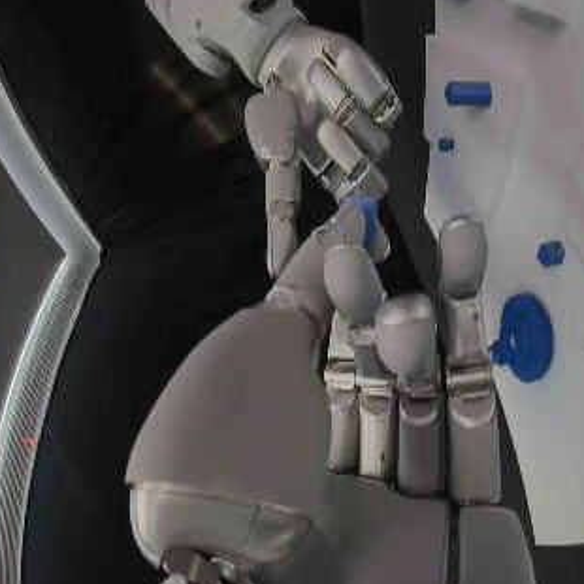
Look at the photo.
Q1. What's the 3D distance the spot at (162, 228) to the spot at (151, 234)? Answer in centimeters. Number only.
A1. 7.8

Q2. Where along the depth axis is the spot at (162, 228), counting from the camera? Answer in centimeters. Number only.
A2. 117.3

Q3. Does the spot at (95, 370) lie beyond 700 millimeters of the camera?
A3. yes

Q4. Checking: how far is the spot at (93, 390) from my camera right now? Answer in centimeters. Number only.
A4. 84.6

